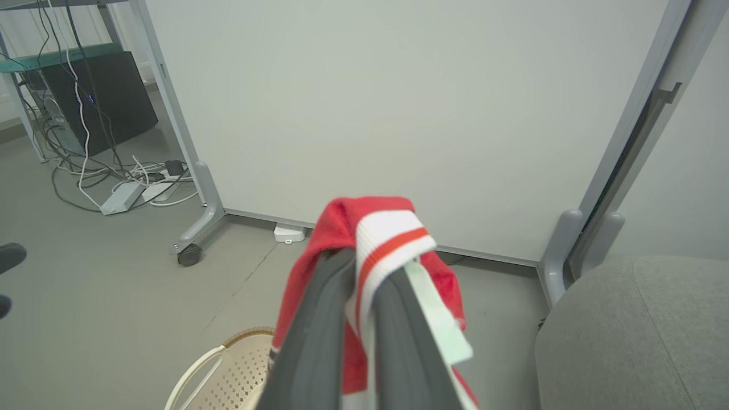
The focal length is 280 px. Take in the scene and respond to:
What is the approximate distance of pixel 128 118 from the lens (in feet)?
4.953

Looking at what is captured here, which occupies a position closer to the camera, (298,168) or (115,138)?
(298,168)

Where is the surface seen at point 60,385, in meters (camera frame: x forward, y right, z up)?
(0.516, -0.609, -0.369)

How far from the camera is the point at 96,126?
4.423ft

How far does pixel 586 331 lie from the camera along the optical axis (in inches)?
12.70

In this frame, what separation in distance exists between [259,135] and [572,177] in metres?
0.687

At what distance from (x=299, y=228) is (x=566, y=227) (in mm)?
691

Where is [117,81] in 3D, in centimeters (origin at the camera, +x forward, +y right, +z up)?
(139.5, -127.3, 63.2)

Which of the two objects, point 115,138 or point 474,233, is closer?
point 474,233

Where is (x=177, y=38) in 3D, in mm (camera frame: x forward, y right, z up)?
(601, -407, 366)

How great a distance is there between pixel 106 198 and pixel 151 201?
0.211 m

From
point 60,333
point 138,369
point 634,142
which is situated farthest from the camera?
point 60,333

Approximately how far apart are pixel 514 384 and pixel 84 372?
0.866 metres

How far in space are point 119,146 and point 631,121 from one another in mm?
2074

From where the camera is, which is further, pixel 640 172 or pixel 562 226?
pixel 562 226

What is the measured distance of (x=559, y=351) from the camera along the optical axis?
0.368 m

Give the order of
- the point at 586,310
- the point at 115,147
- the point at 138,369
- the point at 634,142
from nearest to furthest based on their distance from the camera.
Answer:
the point at 586,310
the point at 634,142
the point at 138,369
the point at 115,147

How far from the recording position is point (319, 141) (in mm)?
646

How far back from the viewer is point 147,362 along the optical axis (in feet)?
1.840

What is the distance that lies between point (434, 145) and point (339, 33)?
0.279m

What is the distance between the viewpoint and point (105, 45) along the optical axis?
129.2 cm

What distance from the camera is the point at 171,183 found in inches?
44.66

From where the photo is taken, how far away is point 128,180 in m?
1.149
